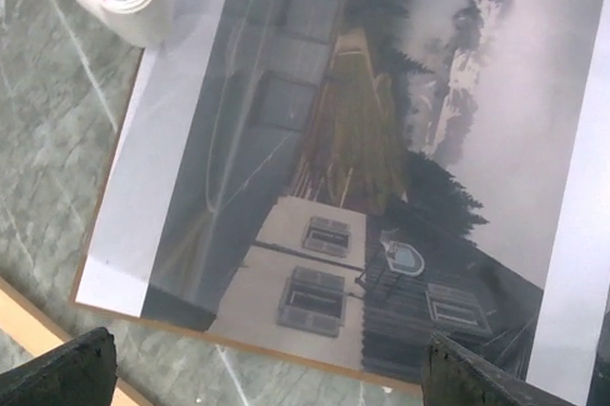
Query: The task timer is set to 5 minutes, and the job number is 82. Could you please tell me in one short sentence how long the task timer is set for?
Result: The task timer is set for 5 minutes.
Query: How much further along its pointing direction must the tool tip go to reach the level of the brown backing board at pixel (248, 344) (inches)? A rough figure will do.
Result: ~3 in
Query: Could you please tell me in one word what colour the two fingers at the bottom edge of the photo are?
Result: Black
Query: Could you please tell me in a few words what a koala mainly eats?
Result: Mostly eucalyptus leaves
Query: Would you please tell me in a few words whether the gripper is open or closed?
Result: It is open.
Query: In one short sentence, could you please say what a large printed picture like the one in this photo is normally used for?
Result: It is normally displayed on a wall as decoration.
Query: Relative to my gripper, is the brown backing board at pixel (248, 344) on the left or the right?
Result: left
